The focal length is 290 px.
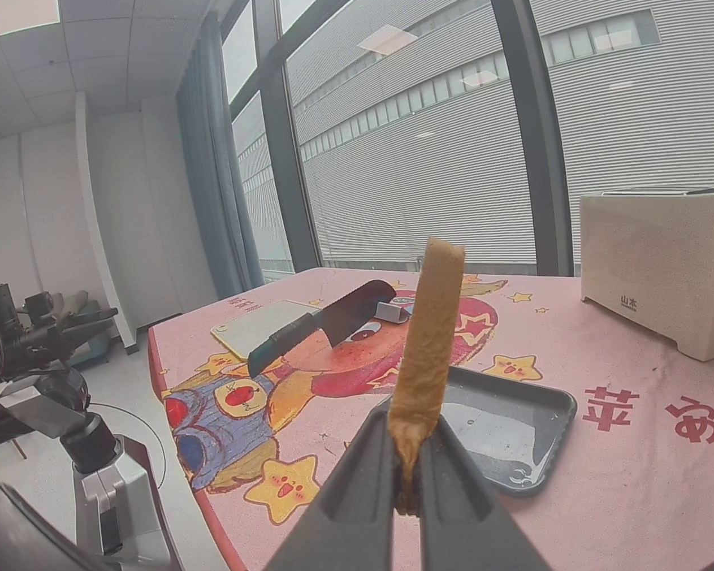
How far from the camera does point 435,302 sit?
76 millimetres

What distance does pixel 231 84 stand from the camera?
83.64 inches

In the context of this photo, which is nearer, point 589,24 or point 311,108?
point 589,24

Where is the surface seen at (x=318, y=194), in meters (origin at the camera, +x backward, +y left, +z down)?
(-1.700, 0.237, -0.533)

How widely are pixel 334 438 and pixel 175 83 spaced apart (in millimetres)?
4135

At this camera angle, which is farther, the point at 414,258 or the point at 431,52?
the point at 414,258

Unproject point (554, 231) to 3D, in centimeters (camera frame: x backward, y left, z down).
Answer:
(-65.7, -52.1, -13.8)

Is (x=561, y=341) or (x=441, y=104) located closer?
(x=561, y=341)

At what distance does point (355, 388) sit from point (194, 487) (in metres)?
0.186

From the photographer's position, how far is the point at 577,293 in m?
0.376

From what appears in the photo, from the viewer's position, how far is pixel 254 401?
0.337m

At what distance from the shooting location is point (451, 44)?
784 millimetres

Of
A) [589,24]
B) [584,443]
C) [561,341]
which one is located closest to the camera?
[584,443]

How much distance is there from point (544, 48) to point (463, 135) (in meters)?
0.389

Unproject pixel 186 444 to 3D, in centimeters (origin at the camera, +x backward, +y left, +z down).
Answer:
(-27.5, 18.3, 16.8)

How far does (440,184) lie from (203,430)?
1.031 m

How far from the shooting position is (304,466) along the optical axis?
227 mm

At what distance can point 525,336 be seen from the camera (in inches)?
12.59

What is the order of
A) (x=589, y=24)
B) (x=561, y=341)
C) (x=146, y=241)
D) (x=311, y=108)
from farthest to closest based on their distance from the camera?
1. (x=146, y=241)
2. (x=311, y=108)
3. (x=589, y=24)
4. (x=561, y=341)

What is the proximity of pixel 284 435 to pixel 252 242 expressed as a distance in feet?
7.153

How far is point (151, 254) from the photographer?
3137 mm

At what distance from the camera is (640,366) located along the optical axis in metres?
0.196

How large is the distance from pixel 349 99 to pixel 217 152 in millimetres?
1354
